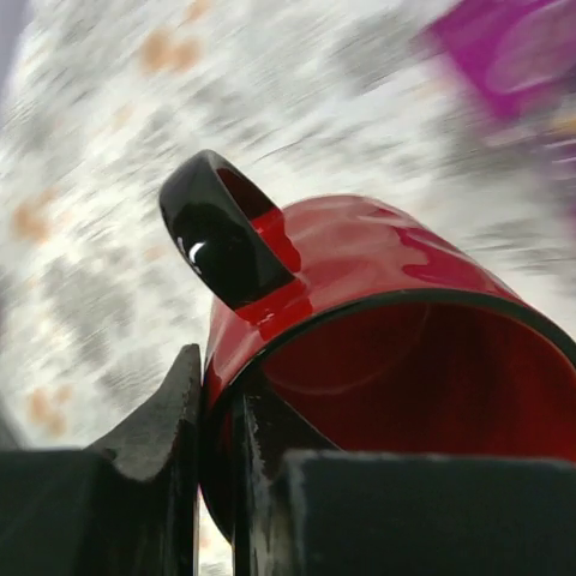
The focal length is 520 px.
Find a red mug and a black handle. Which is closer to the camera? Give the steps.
Red mug: at (387, 336), depth: about 17.3 cm
Black handle: at (214, 203), depth: about 10.8 cm
Comparison: 10.8 < 17.3
Answer: black handle
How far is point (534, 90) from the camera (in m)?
0.223
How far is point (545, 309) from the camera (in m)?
0.282
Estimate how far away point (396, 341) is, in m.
0.173
